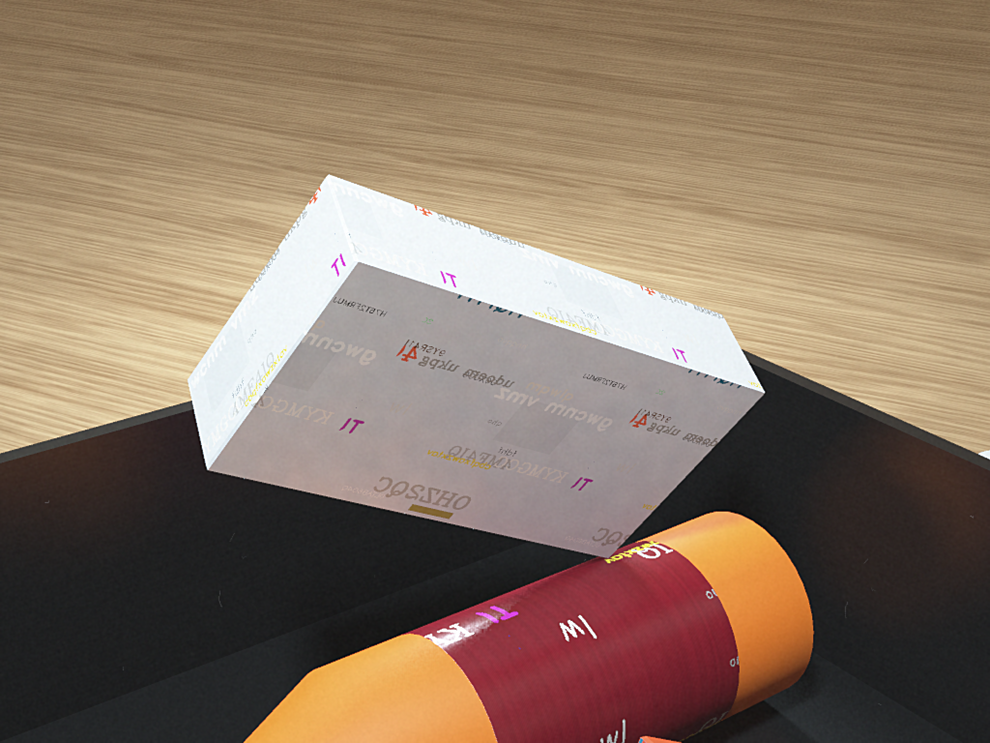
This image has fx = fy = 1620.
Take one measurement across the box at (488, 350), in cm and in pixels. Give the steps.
Actual size: about 10.2 cm
Edges: (429, 517), (526, 245)
Size in pixels = sqrt((526 - 429)^2 + (517 - 245)^2) = 289 px
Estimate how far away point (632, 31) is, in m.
1.84
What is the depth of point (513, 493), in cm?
56.9
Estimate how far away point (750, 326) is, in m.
1.03
